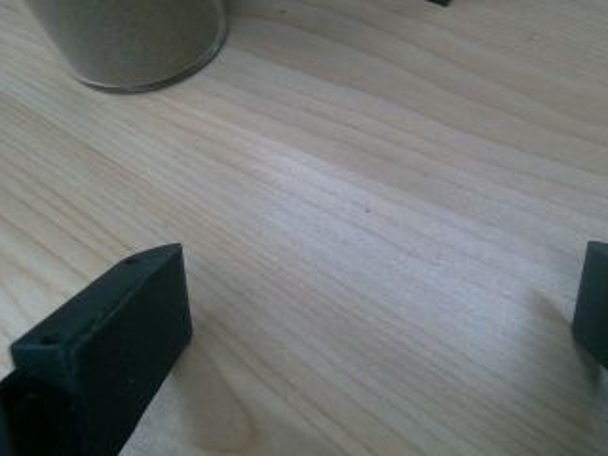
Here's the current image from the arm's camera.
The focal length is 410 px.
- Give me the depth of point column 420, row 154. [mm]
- ~93mm
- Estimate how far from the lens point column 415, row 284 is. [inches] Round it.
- ~3in
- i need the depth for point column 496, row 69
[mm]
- ~104mm
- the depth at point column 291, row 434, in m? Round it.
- ~0.07m
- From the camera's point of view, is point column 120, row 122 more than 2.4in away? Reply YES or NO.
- YES
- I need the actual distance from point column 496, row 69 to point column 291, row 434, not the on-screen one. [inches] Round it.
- ~4in
